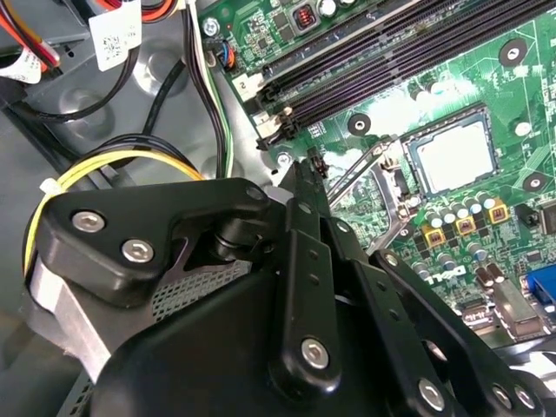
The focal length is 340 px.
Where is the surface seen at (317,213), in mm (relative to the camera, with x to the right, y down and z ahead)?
(15, 2, 125)

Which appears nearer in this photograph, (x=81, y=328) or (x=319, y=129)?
(x=81, y=328)

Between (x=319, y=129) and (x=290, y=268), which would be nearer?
(x=290, y=268)

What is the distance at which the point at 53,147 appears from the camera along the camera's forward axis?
195 mm

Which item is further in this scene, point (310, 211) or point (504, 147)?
point (504, 147)

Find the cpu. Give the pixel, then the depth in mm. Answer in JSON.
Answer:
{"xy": [453, 155], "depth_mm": 178}

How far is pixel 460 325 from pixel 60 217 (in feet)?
0.347

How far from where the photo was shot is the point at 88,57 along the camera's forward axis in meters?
0.170

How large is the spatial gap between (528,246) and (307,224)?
0.180 m

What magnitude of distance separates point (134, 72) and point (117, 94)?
0.053 ft

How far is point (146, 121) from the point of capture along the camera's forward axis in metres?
0.190

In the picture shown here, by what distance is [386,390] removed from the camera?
6.9 centimetres

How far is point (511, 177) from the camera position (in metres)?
0.190

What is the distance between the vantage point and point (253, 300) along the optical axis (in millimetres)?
78

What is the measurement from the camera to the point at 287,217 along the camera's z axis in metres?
0.112

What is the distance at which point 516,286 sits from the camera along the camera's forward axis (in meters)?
0.228

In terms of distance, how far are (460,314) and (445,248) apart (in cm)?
6.0

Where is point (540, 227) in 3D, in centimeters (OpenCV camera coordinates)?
(15.9, 1.2, 20.6)
